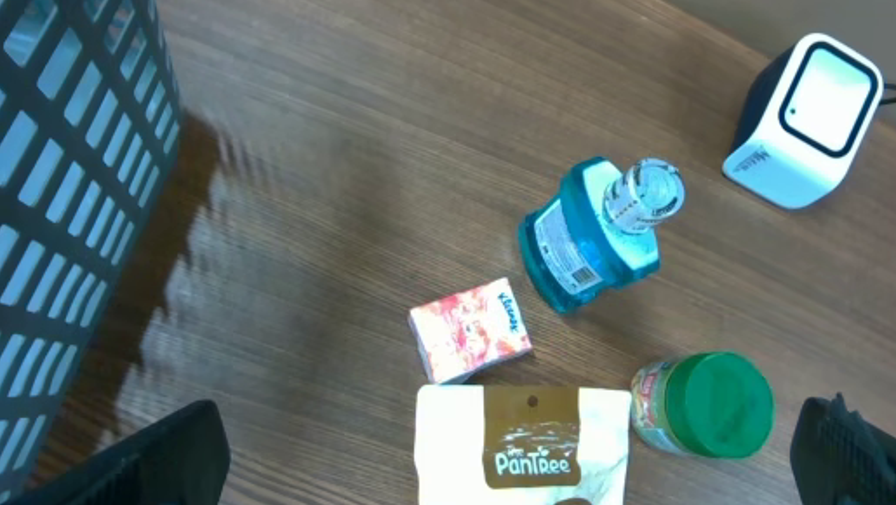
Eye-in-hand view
(1) When the gripper slides sideways to push the blue mouthwash bottle at 587,235, which side of the gripper leads, left or right, from the camera's view? Format: JSON
Solution: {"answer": "right"}
(2) Cropping slivers off the image's lower edge, which object is lost sooner, the blue mouthwash bottle at 587,235 or the jar at 703,397? Format: JSON
Solution: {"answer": "the jar"}
